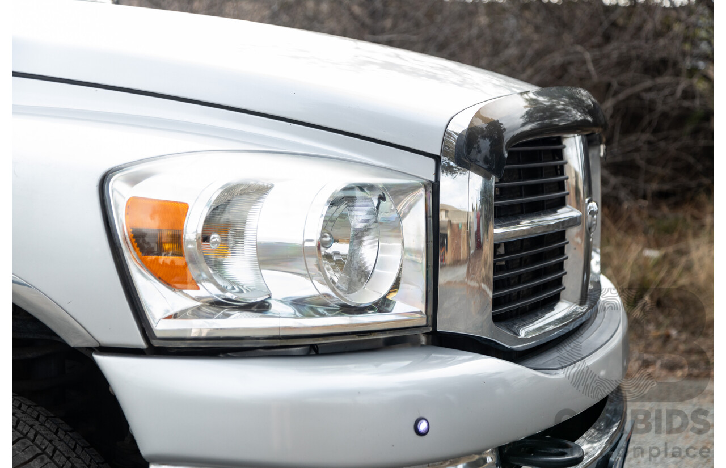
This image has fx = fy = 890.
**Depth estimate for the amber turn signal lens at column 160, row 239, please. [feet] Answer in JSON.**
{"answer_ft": 4.4}

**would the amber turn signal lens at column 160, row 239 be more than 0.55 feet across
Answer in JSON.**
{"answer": false}

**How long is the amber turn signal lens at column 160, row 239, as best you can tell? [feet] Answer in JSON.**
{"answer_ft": 0.5}

